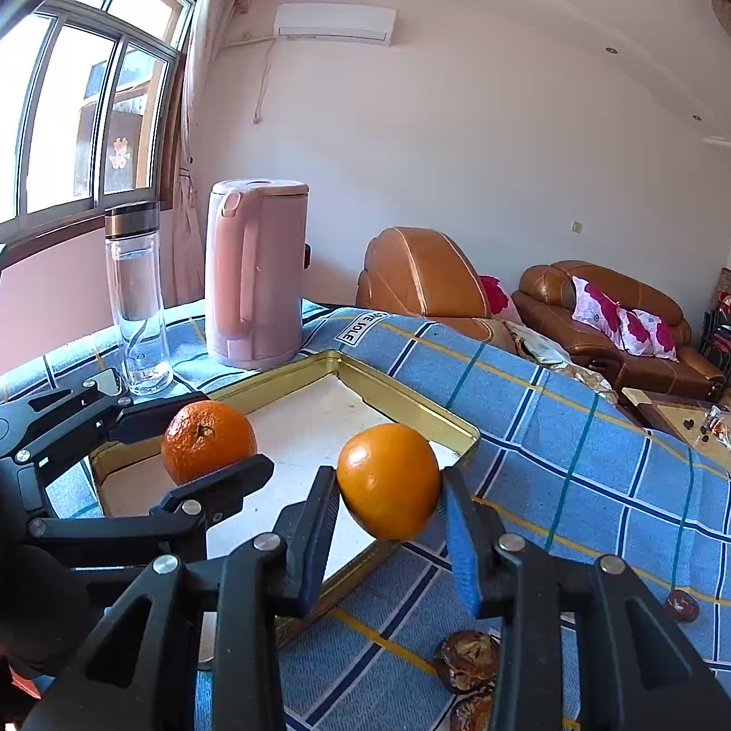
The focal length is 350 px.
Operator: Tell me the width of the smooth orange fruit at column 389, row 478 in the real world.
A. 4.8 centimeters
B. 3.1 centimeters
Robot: B. 3.1 centimeters
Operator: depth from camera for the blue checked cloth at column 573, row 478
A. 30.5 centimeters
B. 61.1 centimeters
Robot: A. 30.5 centimeters
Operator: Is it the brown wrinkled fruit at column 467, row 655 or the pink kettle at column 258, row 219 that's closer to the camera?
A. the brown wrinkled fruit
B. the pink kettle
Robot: A. the brown wrinkled fruit
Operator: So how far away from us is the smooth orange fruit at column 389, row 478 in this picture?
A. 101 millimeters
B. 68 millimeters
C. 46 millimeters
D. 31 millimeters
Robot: A. 101 millimeters
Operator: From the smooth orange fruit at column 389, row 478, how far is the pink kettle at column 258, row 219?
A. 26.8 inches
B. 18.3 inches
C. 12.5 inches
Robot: C. 12.5 inches
